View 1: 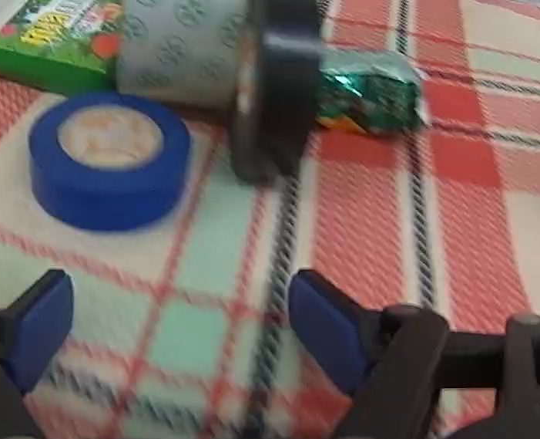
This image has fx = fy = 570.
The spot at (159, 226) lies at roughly 0.18 m from the camera.
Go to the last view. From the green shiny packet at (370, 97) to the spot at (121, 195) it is 0.11 m.
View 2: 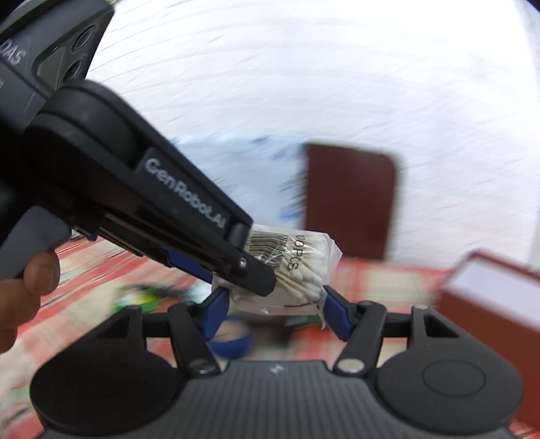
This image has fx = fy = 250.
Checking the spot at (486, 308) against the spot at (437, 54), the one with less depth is the spot at (486, 308).
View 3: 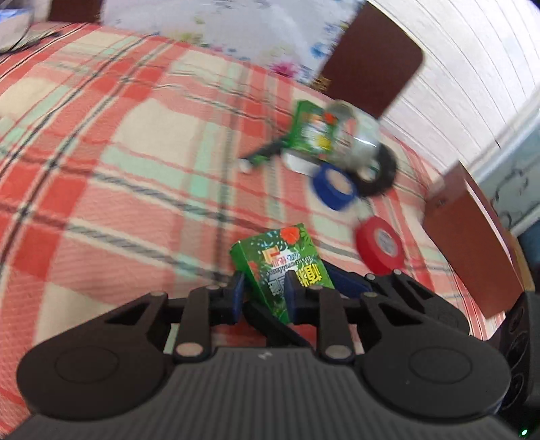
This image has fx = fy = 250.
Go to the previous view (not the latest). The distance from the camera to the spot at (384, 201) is 0.49 m.
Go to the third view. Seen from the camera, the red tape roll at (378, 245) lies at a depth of 0.25 m.
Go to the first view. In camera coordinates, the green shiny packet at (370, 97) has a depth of 0.22 m.
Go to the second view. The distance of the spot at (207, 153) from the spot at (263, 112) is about 0.16 m.
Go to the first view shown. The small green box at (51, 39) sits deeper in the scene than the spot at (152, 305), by 0.06 m.
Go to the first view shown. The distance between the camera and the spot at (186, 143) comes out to 0.19 m.
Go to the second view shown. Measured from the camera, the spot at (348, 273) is 0.44 m away.
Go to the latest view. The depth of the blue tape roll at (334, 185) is 0.27 m.
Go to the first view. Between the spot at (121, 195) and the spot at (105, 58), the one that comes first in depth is the spot at (121, 195).
